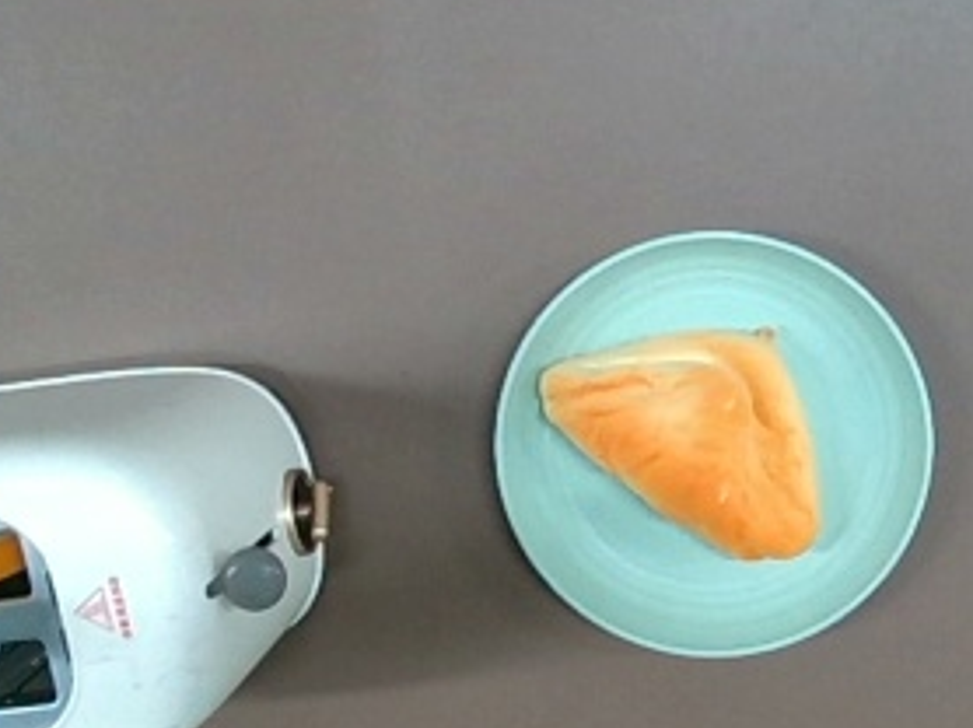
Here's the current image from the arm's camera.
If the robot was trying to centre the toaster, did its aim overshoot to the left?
no
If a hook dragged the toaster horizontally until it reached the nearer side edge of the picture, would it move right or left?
left
